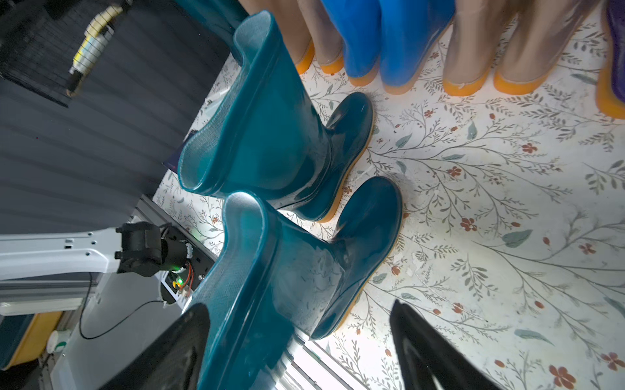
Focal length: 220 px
the beige boot located at (x=550, y=20) in-plane fingertip correction ... Right 25.5 centimeters / up 13.4 centimeters.
